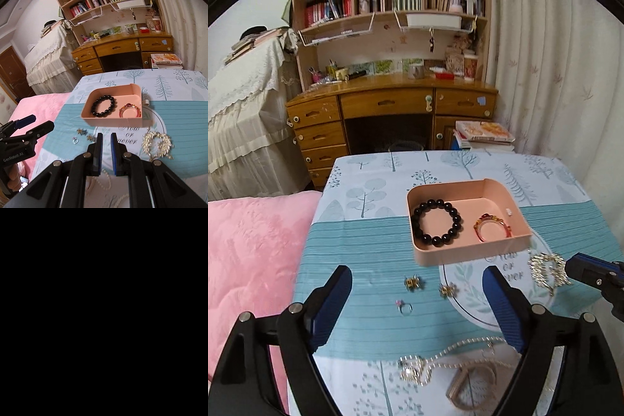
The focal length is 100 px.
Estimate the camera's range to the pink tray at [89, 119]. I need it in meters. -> It's 0.274 metres away.
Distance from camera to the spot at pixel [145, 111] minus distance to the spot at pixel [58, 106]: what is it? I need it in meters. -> I'd say -0.421 metres.
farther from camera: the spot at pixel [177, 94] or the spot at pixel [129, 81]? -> The more distant is the spot at pixel [129, 81].
